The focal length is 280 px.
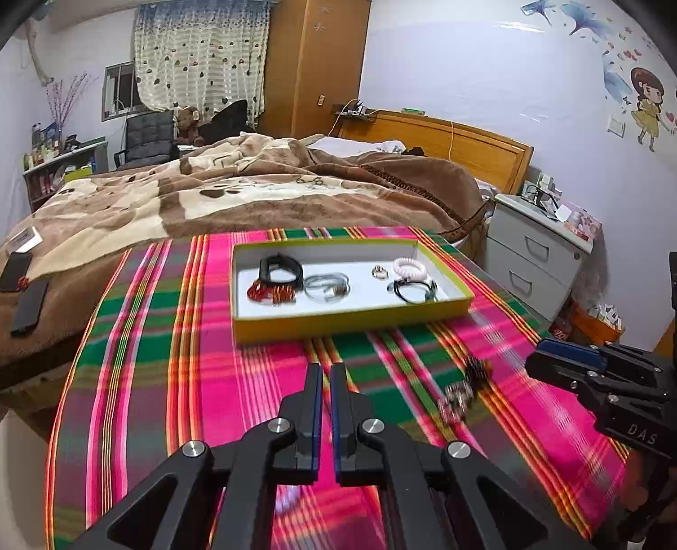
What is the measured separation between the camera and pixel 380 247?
41.8 centimetres

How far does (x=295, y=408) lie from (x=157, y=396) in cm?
16.9

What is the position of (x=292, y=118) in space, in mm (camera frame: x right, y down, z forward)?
(-334, -1188, 1819)

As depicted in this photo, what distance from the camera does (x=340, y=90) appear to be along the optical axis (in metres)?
1.852

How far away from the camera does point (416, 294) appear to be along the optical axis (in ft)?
1.160

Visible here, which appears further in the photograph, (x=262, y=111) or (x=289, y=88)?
(x=262, y=111)

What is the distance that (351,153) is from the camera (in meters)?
1.500

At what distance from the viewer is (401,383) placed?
0.231 m

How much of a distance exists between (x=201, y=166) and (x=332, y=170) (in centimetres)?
59.8

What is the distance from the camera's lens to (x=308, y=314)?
248 mm

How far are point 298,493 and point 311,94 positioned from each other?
7.310ft

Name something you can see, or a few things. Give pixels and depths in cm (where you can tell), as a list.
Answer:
- black cord bracelet (411, 292)
- yellow-green tray (351, 322): 27.0 cm
- silver bracelet (327, 284)
- black band (281, 270)
- ring (378, 271)
- grey nightstand (535, 255): 78.7 cm

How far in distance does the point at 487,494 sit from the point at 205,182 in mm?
1082

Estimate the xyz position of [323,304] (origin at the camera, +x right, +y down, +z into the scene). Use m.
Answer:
(-0.017, 0.034, 0.313)

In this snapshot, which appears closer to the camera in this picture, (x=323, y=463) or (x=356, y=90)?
(x=323, y=463)

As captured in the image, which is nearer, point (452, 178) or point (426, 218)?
point (426, 218)

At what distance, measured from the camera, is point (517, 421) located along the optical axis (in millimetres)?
197

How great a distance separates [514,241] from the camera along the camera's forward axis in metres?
0.847
